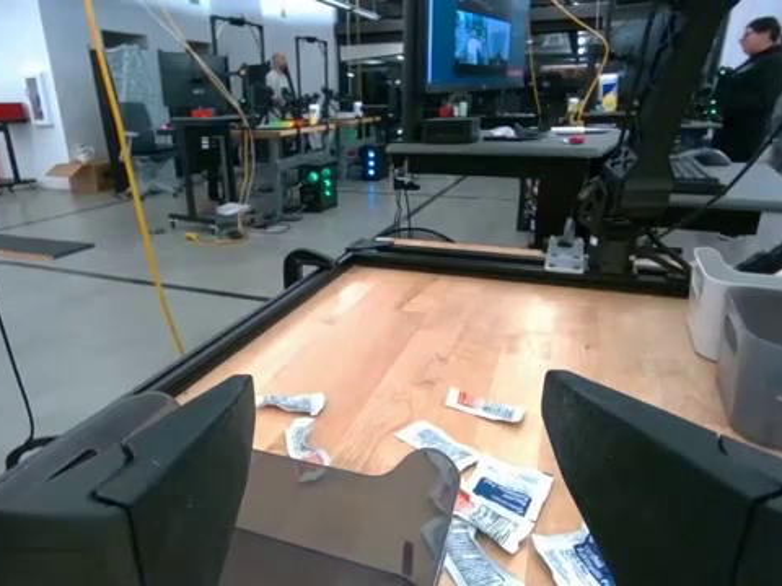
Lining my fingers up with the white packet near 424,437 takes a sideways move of 4.7 centimeters to the right.
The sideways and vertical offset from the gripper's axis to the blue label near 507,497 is 9.1 centimeters to the right and 17.6 centimeters down.
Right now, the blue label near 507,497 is 26.3 centimeters from the gripper tips.
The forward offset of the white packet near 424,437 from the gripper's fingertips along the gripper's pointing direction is 24.0 centimeters.
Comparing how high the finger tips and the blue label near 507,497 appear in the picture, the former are higher.
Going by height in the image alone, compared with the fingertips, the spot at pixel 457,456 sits lower.
